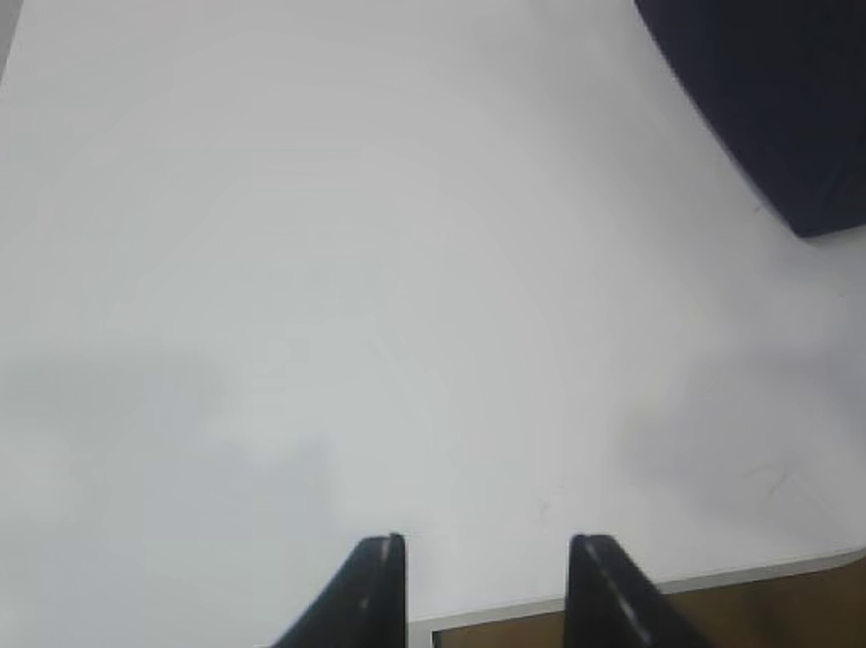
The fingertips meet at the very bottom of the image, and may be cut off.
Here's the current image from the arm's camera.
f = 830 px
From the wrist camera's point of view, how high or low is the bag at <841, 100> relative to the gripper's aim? Up 6.1 cm
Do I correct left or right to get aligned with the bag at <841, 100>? Right
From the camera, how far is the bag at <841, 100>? Around 29.9 cm
